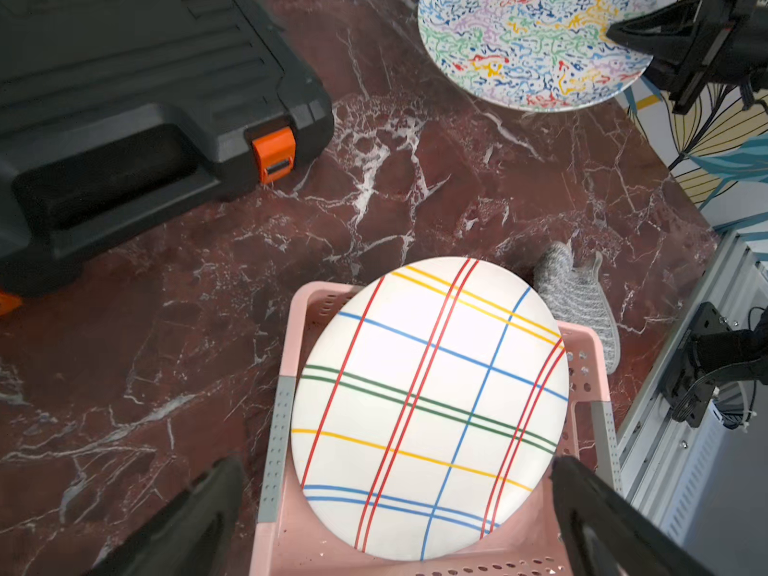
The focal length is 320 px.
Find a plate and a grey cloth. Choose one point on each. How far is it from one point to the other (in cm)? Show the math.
Plate: at (532, 54), depth ~ 37.5 cm
Grey cloth: at (570, 291), depth ~ 39.8 cm
Offset in the image plane ~ 26.4 cm
Depth offset = 39.8 - 37.5 = 2.3 cm
Distance = sqrt(offset in the image plane**2 + depth offset**2) = sqrt(26.4**2 + 2.3**2) = 26.5 cm
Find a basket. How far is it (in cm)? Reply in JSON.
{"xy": [295, 546], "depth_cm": 26.2}
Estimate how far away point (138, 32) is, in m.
0.251
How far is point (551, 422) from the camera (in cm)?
31.4
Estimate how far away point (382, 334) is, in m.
0.259
